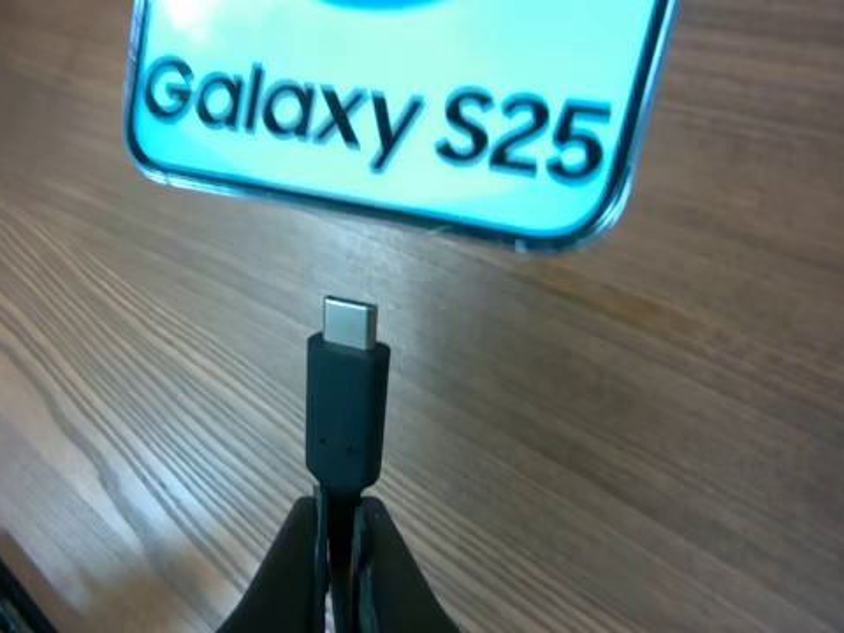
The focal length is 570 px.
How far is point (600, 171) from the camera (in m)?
0.064
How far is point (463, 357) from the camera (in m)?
0.307
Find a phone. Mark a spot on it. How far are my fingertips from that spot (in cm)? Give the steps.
Where the fingertips would meet: pixel (339, 524), depth ≈ 9.5 cm
Phone: pixel (442, 113), depth ≈ 6.9 cm
Ahead = object depth − fingertip depth = 6.9 − 9.5 = -2.6 cm
Right of the fingertips ≈ 1.3 cm
Down from the fingertips ≈ -5.9 cm
Distance = √(ahead² + right² + down²) = √((-2.6)² + 1.3² + (-5.9)²) = 6.6 cm
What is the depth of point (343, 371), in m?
0.091
